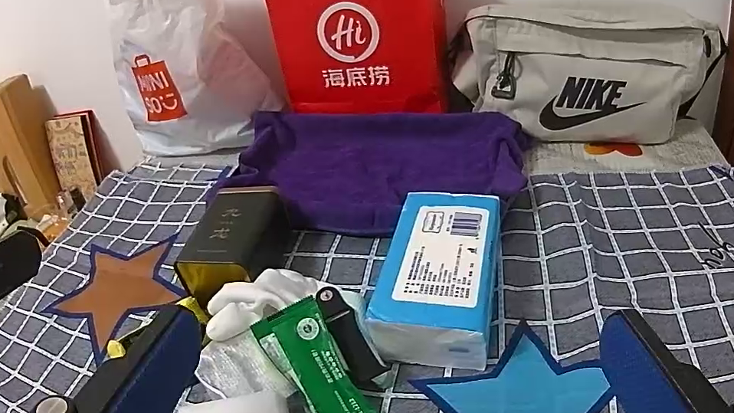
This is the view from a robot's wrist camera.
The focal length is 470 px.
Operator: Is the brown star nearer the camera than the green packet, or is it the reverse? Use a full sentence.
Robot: Of the brown star and the green packet, the camera is closer to the green packet.
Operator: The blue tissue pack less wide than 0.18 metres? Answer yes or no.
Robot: Yes
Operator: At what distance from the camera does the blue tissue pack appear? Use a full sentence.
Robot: The depth at the blue tissue pack is 0.331 metres.
